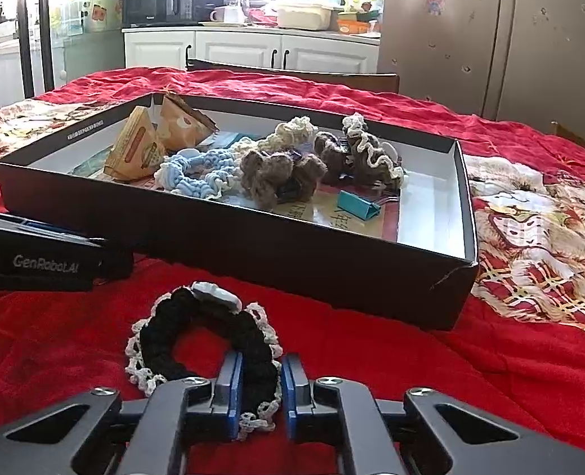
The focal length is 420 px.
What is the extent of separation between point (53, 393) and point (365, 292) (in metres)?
0.147

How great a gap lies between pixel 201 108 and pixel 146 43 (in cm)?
190.0

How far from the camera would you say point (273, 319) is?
197mm

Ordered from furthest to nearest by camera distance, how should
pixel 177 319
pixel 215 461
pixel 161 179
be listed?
pixel 161 179, pixel 177 319, pixel 215 461

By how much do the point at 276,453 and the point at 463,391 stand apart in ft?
0.283

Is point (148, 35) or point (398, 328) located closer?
point (398, 328)

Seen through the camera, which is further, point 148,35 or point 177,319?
point 148,35

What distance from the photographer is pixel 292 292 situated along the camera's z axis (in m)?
0.213

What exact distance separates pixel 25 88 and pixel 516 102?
6.783 feet

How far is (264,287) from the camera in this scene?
8.53 inches

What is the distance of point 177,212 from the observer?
212 millimetres

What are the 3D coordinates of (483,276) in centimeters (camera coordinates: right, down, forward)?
(11.9, 2.3, 24.2)

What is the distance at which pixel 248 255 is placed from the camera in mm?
211

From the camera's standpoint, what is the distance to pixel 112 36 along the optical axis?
204.2cm

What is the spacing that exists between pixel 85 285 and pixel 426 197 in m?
0.257

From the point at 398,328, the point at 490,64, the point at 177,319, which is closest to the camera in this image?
the point at 177,319

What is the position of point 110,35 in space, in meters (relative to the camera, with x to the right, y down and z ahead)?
(-1.008, -1.168, 2.023)

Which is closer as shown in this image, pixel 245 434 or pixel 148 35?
pixel 245 434

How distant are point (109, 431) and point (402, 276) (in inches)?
5.75

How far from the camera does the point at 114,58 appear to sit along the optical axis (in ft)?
6.880

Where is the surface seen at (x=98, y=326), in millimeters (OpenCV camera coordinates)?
(-90, 41, 179)

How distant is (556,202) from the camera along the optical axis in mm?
357

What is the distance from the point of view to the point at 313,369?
0.560 feet
